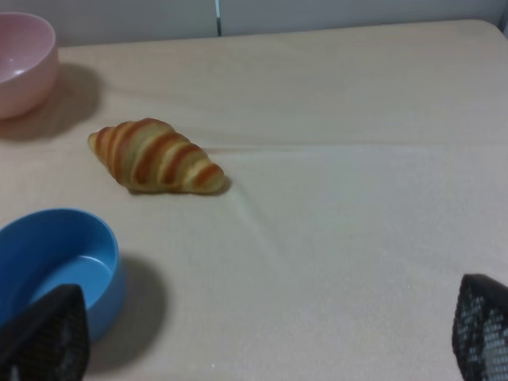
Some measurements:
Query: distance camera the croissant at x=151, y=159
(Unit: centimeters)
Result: 46.6 cm
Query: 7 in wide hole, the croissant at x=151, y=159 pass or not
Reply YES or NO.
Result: YES
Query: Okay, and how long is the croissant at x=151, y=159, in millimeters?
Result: 115 mm
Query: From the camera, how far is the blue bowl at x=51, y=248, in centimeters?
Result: 43.5 cm
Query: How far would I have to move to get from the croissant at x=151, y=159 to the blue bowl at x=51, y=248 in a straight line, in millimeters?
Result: 119 mm
